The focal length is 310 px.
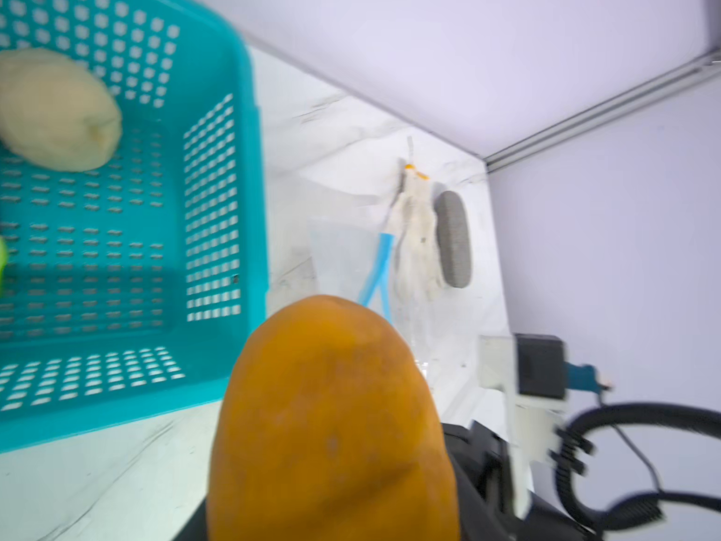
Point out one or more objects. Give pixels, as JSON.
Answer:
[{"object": "orange fruit", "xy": [329, 428]}]

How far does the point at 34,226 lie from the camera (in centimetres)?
22.2

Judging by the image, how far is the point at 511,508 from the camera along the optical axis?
0.18m

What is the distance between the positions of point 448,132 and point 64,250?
645mm

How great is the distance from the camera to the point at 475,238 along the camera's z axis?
0.66 meters

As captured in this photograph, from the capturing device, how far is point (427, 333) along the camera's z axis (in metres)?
0.51

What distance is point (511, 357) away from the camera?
190 mm

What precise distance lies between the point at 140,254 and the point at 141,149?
91 millimetres

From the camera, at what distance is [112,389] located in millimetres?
171

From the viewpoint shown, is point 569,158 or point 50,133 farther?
point 569,158

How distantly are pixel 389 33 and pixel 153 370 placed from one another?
448mm

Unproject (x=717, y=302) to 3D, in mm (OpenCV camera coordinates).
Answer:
(567, 47, 533)

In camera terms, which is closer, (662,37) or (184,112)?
(184,112)

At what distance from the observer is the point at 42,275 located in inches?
8.62

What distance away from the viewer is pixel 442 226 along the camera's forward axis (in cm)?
55.4

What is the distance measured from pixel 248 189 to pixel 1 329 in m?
0.19

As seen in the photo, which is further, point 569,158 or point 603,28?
point 569,158

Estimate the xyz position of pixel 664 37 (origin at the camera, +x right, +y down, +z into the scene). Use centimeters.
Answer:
(45.0, -32.2, 48.7)
